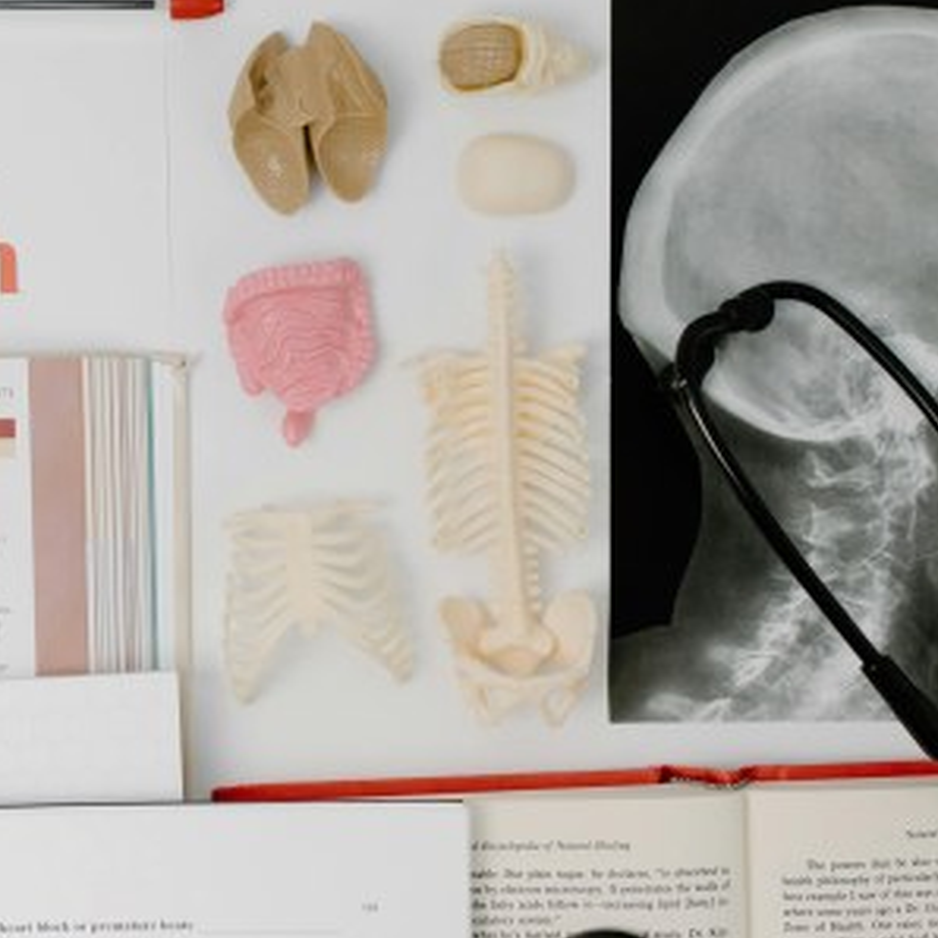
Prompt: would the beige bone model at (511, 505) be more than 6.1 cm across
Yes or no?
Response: no

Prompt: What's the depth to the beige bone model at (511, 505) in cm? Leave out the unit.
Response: 62.6

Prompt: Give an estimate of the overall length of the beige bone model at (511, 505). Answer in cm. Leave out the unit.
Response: 13.6

